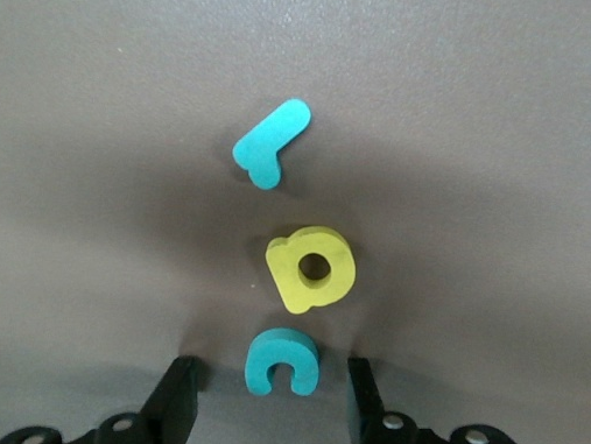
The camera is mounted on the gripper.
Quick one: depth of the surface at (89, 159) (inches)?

5.3

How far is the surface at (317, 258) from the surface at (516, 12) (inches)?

3.6

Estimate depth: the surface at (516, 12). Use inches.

4.9

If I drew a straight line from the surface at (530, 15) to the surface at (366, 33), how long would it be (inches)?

1.8

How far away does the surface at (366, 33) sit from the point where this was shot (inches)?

4.9

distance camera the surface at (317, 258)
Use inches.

5.7

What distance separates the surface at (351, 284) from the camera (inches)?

5.8

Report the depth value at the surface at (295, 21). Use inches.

4.9

